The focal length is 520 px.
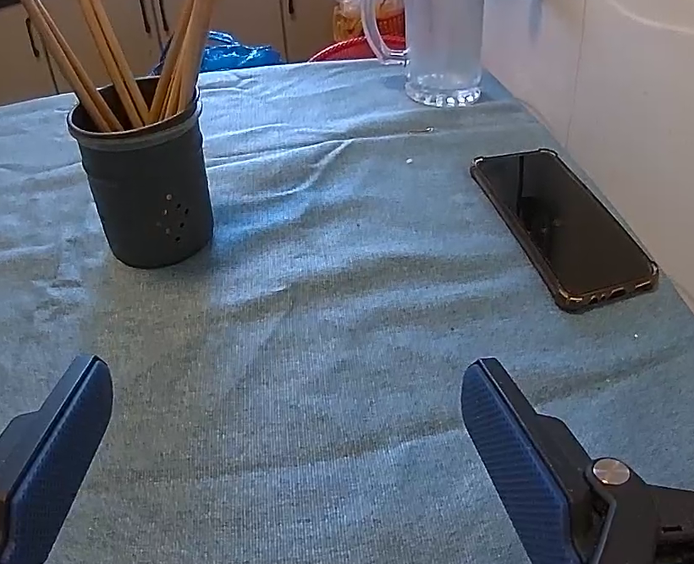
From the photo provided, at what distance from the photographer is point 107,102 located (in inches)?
11.52

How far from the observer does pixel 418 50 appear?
47.4 cm

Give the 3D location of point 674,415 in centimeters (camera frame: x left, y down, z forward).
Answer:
(-17.3, 7.4, 22.8)

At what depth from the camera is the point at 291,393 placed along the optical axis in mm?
253

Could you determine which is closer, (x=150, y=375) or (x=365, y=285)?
(x=150, y=375)

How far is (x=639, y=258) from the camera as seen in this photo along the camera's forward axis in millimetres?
305

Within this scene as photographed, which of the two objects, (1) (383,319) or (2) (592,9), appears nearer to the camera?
(1) (383,319)

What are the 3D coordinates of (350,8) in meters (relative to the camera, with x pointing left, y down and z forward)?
(-0.022, -0.655, 1.133)

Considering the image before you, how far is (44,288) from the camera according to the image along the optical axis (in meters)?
0.301

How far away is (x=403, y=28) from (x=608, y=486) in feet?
4.226

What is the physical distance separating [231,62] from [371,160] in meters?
0.546

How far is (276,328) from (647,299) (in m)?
0.229

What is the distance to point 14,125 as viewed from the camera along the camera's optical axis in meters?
0.498

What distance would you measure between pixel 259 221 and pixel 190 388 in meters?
0.144

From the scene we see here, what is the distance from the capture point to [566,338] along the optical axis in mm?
274

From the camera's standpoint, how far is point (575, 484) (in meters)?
0.079

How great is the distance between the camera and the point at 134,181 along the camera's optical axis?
27.4cm

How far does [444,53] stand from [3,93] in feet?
4.970

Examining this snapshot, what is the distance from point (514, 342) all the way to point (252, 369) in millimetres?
141

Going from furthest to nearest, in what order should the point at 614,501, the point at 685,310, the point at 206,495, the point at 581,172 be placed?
the point at 581,172 > the point at 685,310 > the point at 206,495 > the point at 614,501

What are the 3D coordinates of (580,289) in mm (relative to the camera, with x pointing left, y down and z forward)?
(-140, 8, 290)

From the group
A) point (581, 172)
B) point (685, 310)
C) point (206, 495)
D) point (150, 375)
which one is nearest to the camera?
point (206, 495)

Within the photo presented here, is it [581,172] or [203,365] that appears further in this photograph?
[581,172]
